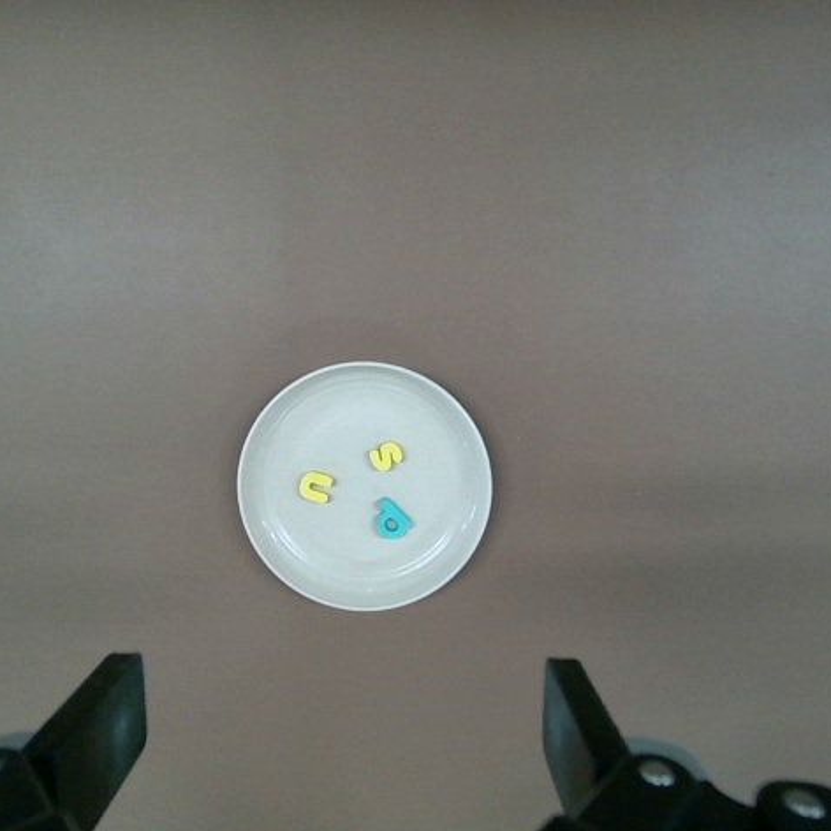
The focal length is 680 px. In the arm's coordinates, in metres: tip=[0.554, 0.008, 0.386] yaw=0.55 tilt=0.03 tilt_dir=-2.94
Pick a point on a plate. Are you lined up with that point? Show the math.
Plate: pixel (365, 476)
Spot straight below the gripper: (390, 449)
Offset right in the image ≈ -0.020 m
Offset up in the image ≈ -0.022 m
Image right, in the arm's axes = (cos(yaw), sin(yaw)) = (cos(0.55), sin(0.55)) = (0.853, 0.523)
Image up, in the arm's axes = (-sin(yaw), cos(yaw)) = (-0.523, 0.853)
Move = offset right * image right + offset up * image up = -0.020 * (0.853, 0.523) + (-0.022) * (-0.523, 0.853) = (-0.006, -0.029) m
Target = tip + move = (0.554, 0.008) + (-0.006, -0.029) = (0.548, -0.021) m
Length of the move = sqrt((-0.006)^2 + (-0.029)^2) = 0.030 m
Lined up (within 0.02 m)? 0.030 >= 0.02, so no
